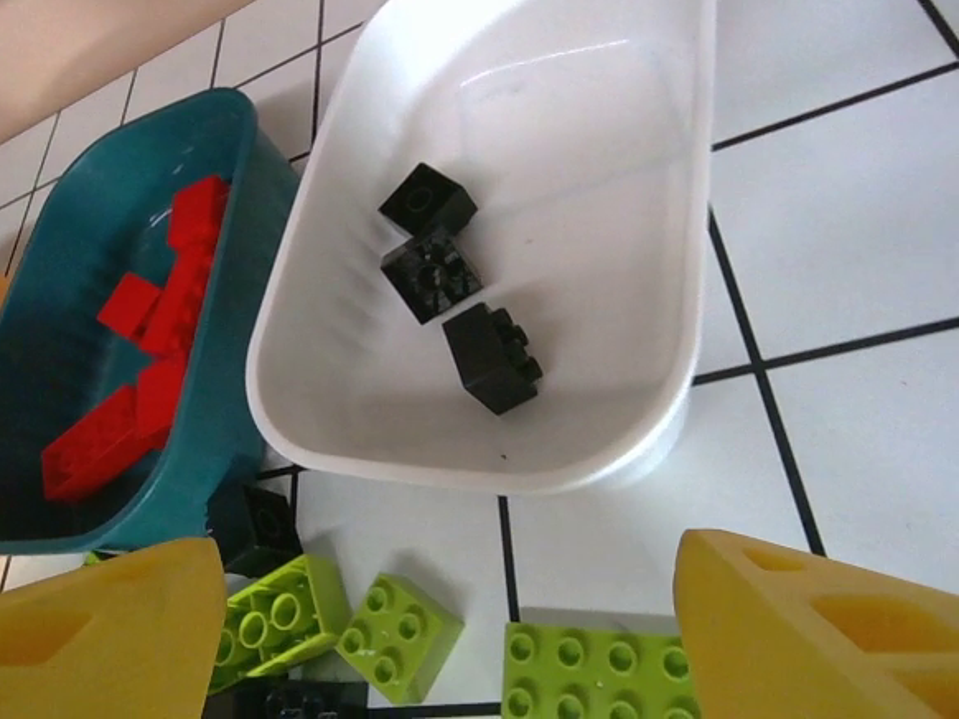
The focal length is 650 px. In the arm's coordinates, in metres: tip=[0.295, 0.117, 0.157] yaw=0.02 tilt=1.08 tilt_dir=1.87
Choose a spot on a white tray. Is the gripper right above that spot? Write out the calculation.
White tray: pixel (646, 126)
Spot straight below the gripper: (647, 648)
Offset right in the image ~ 0.037 m
Offset up in the image ~ 0.207 m
Image right, in the arm's axes = (cos(yaw), sin(yaw)) = (cos(0.02), sin(0.02)) = (1.000, 0.020)
Image up, in the arm's axes = (-sin(yaw), cos(yaw)) = (-0.020, 1.000)
Move = offset right * image right + offset up * image up = 0.037 * (1.000, 0.020) + 0.207 * (-0.020, 1.000) = (0.033, 0.208) m
Target = tip + move = (0.295, 0.117) + (0.033, 0.208) = (0.328, 0.325) m
Distance to move = sqrt(0.033**2 + 0.208**2) = 0.211 m
Lined up (within 0.02 m)? 0.211 >= 0.02, so no
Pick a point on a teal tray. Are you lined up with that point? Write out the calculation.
Teal tray: pixel (10, 309)
Spot straight below the gripper: (647, 648)
Offset right in the image ~ -0.300 m
Offset up in the image ~ 0.177 m
Image right, in the arm's axes = (cos(yaw), sin(yaw)) = (cos(0.02), sin(0.02)) = (1.000, 0.020)
Image up, in the arm's axes = (-sin(yaw), cos(yaw)) = (-0.020, 1.000)
Move = offset right * image right + offset up * image up = -0.300 * (1.000, 0.020) + 0.177 * (-0.020, 1.000) = (-0.304, 0.171) m
Target = tip + move = (0.295, 0.117) + (-0.304, 0.171) = (-0.009, 0.288) m
Distance to move = sqrt((-0.304)**2 + 0.171**2) = 0.349 m
Lined up (within 0.02 m)? 0.349 >= 0.02, so no
